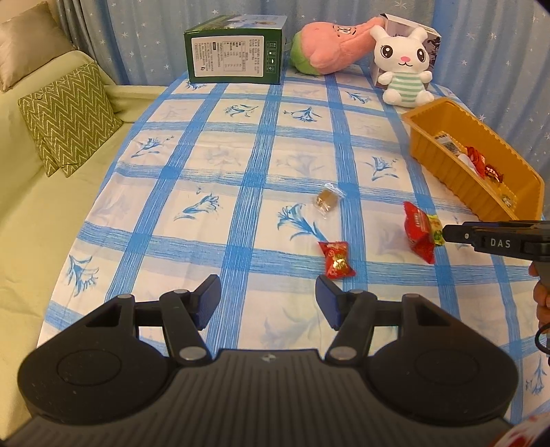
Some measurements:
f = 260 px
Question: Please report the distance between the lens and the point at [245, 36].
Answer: That's 41.1 cm.

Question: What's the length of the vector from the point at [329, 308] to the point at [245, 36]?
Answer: Just about 50.3 cm.

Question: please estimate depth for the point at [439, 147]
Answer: 28.1 cm, roughly.

